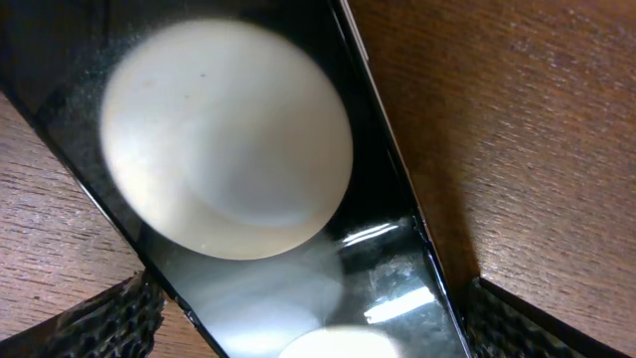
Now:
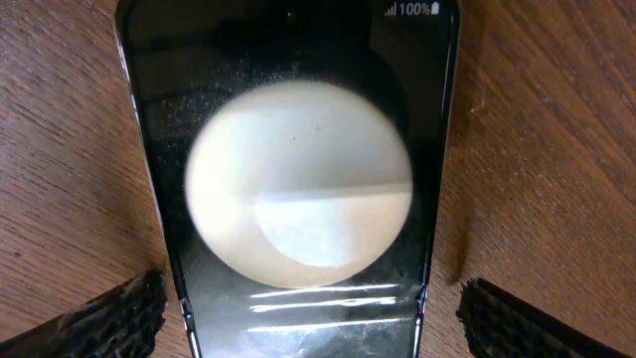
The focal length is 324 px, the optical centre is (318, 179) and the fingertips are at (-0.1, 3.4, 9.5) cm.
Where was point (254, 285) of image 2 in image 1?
[232, 264]
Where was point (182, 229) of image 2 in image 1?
[137, 230]
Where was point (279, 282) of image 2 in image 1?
[255, 254]
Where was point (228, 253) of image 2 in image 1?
[187, 238]
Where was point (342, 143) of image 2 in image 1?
[238, 80]
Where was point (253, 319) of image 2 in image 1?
[250, 299]
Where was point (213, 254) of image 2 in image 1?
[175, 243]
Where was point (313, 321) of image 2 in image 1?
[311, 285]
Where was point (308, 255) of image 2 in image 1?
[268, 214]
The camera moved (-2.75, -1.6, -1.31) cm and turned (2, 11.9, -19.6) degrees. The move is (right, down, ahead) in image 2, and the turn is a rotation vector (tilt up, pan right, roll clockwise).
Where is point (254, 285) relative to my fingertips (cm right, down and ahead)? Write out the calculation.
In image 1: (232, 264)
Lens distortion: small
Without the rotation = (232, 264) rotated by (-2, -11.9, 19.6) degrees = (126, 235)
Disparity in x = 126 - 254 = -128 px
Pixels from centre = 126 - 318 = -192 px
Depth = (focal length × move right - pixels from centre × move ahead) / disparity = (324 × (-2.75) - (-192) × (-1.31)) / (-128) = (-891 - 251.52) / (-128) = -1142.52 / (-128) = 8.9 cm
Right of the camera = (x - centre x) × depth / focal length = (254 - 318) × 8.9 / 324 = -1.8 cm
Down from the camera = (y - centre y) × depth / focal length = (285 - 179) × 8.9 / 324 = 2.9 cm
From the fingertips = (right, down, depth) - fingertips = (-1.8, 2.9, 8.9) - (-0.1, 3.4, 9.5) = (-1.7, -0.5, -0.6) cm
Would closing now pinch that exact spot? yes
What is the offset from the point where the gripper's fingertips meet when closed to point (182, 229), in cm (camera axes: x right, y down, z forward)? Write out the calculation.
In image 1: (137, 230)
Lens distortion: small
Without the rotation = (137, 230) rotated by (-2, -11.9, 19.6) degrees = (25, 164)
Disparity in x = 25 - 182 = -157 px
Pixels from centre = 25 - 318 = -293 px
Depth = (focal length × move right - pixels from centre × move ahead) / disparity = (324 × (-2.75) - (-293) × (-1.31)) / (-157) = (-891 - 383.83) / (-157) = -1274.83 / (-157) = 8.1 cm
Right of the camera = (x - centre x) × depth / focal length = (182 - 318) × 8.1 / 324 = -3.4 cm
Down from the camera = (y - centre y) × depth / focal length = (229 - 179) × 8.1 / 324 = 1.2 cm
From the fingertips = (right, down, depth) - fingertips = (-3.4, 1.2, 8.1) - (-0.1, 3.4, 9.5) = (-3.3, -2.2, -1.4) cm
Would closing now pinch that exact spot? no
